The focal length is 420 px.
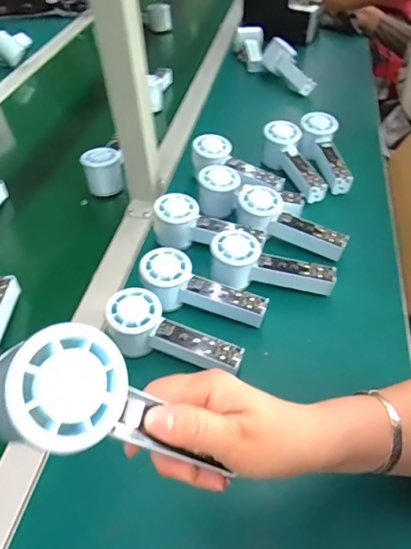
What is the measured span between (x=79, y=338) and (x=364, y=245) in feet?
1.575

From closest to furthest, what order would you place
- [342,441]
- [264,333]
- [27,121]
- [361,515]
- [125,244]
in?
[342,441], [361,515], [264,333], [125,244], [27,121]

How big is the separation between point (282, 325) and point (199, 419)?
0.302 m

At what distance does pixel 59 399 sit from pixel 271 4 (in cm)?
107.6

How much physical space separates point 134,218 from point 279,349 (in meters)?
0.294

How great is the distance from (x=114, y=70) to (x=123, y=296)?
27.6 centimetres

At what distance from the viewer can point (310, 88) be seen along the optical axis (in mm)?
856

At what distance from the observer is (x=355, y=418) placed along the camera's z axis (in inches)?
11.37

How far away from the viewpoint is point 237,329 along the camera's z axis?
0.508 metres

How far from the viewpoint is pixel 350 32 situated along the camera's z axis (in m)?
1.036

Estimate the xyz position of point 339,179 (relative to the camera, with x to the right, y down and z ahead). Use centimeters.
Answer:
(20.5, -14.5, 64.7)

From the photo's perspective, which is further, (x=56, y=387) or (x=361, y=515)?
(x=361, y=515)

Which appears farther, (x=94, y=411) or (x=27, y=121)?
(x=27, y=121)

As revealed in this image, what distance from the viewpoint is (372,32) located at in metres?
1.147

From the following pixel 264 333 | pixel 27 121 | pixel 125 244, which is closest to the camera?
pixel 264 333

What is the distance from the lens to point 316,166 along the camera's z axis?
27.19 inches

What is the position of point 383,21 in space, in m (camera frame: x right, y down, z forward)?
(0.448, -0.639, 1.070)

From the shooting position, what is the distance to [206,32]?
208.0 centimetres

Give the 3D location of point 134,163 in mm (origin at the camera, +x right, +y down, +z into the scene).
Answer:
(-101, -157, 602)

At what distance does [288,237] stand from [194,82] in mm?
537

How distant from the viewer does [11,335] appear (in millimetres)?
517

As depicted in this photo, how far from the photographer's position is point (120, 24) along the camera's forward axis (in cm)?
46.9

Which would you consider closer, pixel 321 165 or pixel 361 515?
pixel 361 515
